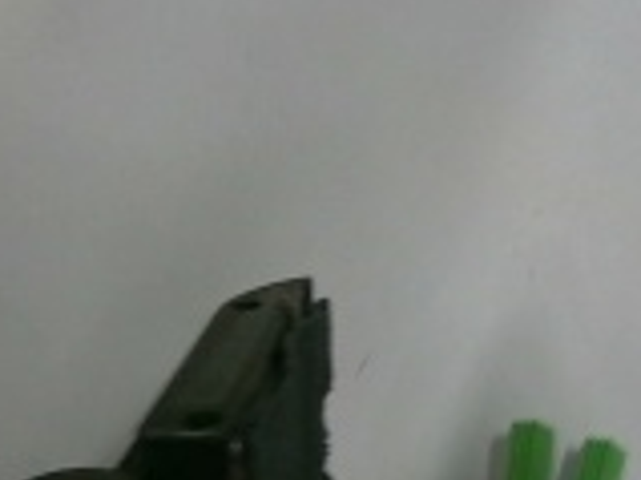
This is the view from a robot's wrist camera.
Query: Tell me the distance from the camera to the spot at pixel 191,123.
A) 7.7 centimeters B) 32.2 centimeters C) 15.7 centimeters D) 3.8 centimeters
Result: C)
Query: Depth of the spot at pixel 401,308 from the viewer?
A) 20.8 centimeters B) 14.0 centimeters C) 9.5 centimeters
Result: B)
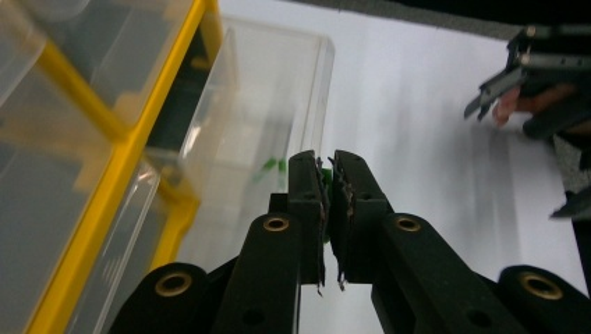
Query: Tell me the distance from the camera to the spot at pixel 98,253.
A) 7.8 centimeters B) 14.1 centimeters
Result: B)
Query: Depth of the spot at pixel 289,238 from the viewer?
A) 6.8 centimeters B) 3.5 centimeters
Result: A)
